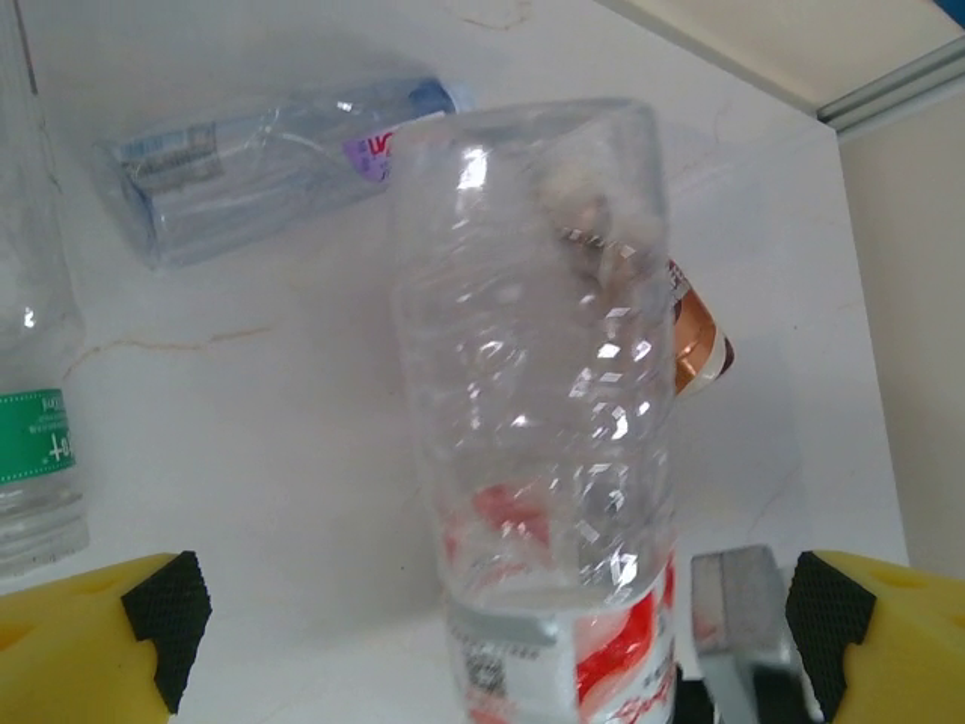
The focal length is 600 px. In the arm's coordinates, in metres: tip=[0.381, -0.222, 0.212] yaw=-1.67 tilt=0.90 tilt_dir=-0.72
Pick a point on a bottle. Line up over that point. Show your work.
Bottle: pixel (41, 506)
Going straight down, the gripper lands at: (218, 539)
Offset right in the picture ≈ -0.062 m
Offset up in the picture ≈ 0.013 m
Picture right, in the arm's axes = (cos(yaw), sin(yaw)) = (cos(-1.67), sin(-1.67)) = (-0.099, -0.995)
Picture up, in the arm's axes = (-sin(yaw), cos(yaw)) = (0.995, -0.099)
Move = offset right * picture right + offset up * picture up = -0.062 * (-0.099, -0.995) + 0.013 * (0.995, -0.099) = (0.019, 0.060) m
Target = tip + move = (0.381, -0.222) + (0.019, 0.060) = (0.400, -0.162) m
Distance to move = sqrt(0.019^2 + 0.060^2) = 0.063 m
Lined up before the move (within 0.02 m)? 0.063 >= 0.02, so no
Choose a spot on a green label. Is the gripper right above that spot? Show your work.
Green label: pixel (35, 433)
Going straight down, the gripper lands at: (218, 539)
Offset right in the picture ≈ -0.067 m
Offset up in the picture ≈ 0.035 m
Picture right, in the arm's axes = (cos(yaw), sin(yaw)) = (cos(-1.67), sin(-1.67)) = (-0.099, -0.995)
Picture up, in the arm's axes = (-sin(yaw), cos(yaw)) = (0.995, -0.099)
Move = offset right * picture right + offset up * picture up = -0.067 * (-0.099, -0.995) + 0.035 * (0.995, -0.099) = (0.041, 0.063) m
Target = tip + move = (0.381, -0.222) + (0.041, 0.063) = (0.422, -0.159) m
Distance to move = sqrt(0.041^2 + 0.063^2) = 0.075 m
Lined up (within 0.02 m)? 0.075 >= 0.02, so no
